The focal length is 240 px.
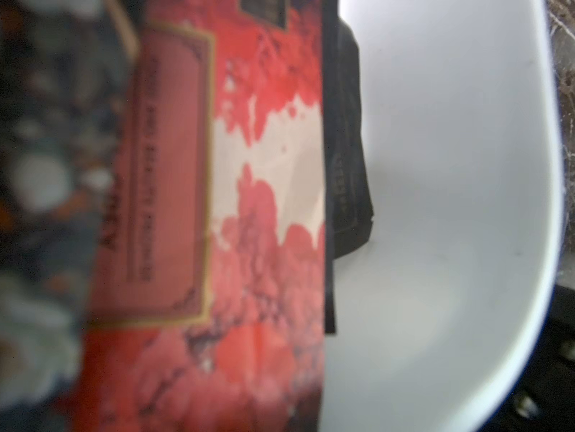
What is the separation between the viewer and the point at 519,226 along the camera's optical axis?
6.4 centimetres

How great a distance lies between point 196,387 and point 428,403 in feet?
0.161

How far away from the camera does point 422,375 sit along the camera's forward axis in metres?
0.059

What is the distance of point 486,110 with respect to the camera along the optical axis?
67 mm

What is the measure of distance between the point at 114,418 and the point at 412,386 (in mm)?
59

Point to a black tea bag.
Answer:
(348, 150)

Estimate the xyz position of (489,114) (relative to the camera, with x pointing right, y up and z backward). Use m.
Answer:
(0.055, 0.026, -0.067)

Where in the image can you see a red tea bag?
(264,223)

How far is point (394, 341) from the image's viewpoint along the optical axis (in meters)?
0.068

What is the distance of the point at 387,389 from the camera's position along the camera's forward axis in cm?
5.9

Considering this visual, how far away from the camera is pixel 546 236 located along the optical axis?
0.060 m

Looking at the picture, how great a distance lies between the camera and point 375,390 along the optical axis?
5.9 cm

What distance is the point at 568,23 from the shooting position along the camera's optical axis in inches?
9.86

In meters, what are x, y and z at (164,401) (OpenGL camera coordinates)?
(-0.017, -0.025, -0.035)
